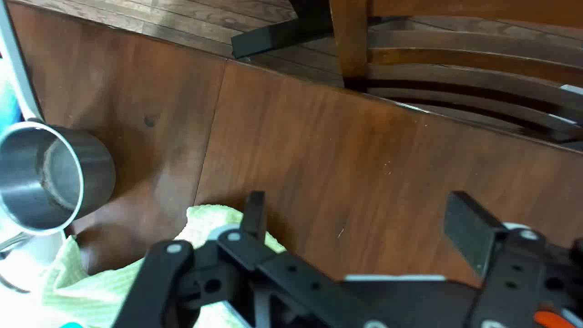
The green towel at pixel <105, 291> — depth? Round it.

49 centimeters.

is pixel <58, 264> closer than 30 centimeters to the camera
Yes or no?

No.

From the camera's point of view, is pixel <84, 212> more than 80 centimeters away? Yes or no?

No.

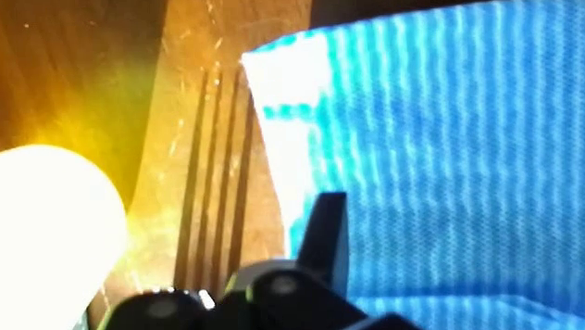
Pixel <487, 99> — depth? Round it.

22 centimeters.

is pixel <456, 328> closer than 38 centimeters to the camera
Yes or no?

Yes.

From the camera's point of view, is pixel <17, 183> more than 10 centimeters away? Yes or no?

Yes.

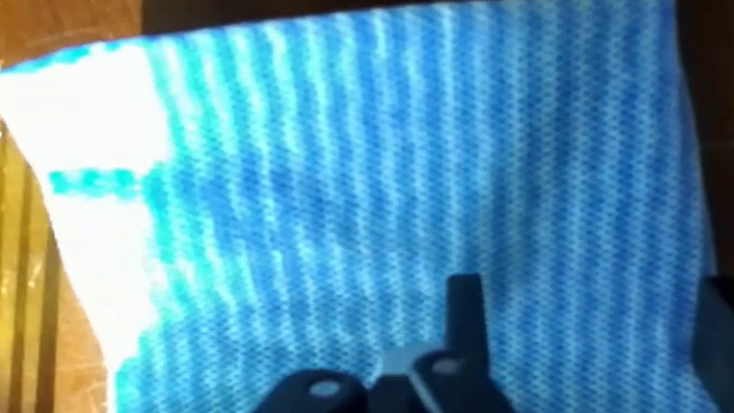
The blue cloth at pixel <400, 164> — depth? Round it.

16 centimeters.

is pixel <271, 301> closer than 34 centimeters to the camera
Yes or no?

Yes.

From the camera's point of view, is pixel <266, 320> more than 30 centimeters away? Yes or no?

No.

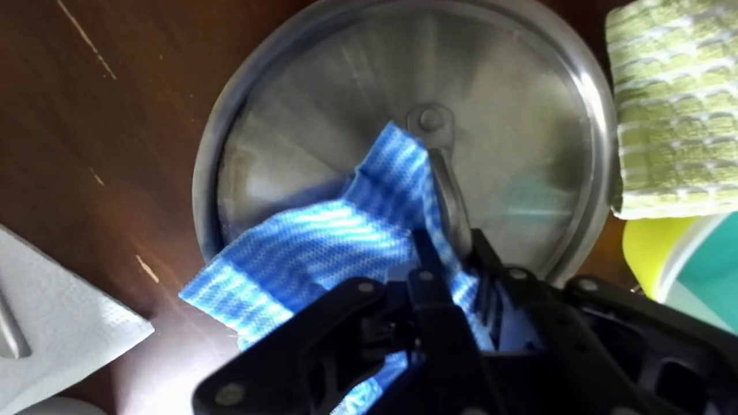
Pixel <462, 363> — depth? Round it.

8 centimeters.

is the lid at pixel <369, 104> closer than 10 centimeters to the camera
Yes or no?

No.

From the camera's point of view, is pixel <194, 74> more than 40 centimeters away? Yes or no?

No.

